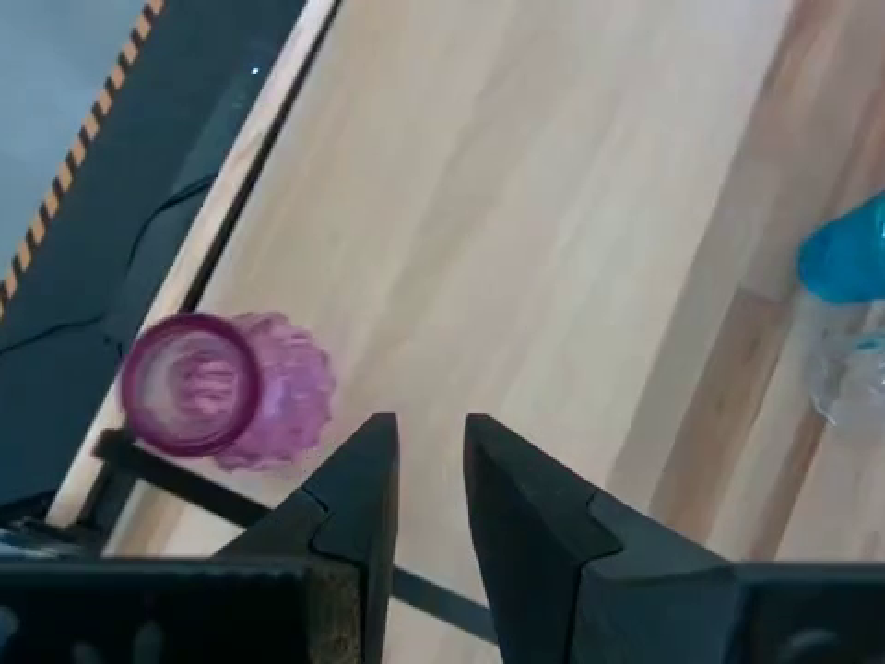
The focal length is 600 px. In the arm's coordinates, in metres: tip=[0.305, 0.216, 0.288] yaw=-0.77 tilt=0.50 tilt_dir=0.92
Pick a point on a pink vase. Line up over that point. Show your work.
Pink vase: at (225, 379)
Going straight down, the gripper lands at: (431, 434)
Error right in the image ≈ -0.054 m
Error up in the image ≈ 0.015 m
Image right, in the arm's axes = (cos(yaw), sin(yaw)) = (cos(-0.77), sin(-0.77)) = (0.718, -0.696)
Image up, in the arm's axes = (-sin(yaw), cos(yaw)) = (0.696, 0.718)
Move = error right × image right + error up × image up = -0.054 × (0.718, -0.696) + 0.015 × (0.696, 0.718) = (-0.028, 0.048) m
Target = tip + move = (0.305, 0.216) + (-0.028, 0.048) = (0.277, 0.264) m
Distance to move = √((-0.028)² + 0.048²) = 0.056 m
Lined up already (within 0.02 m)? 0.056 ≥ 0.02, so no
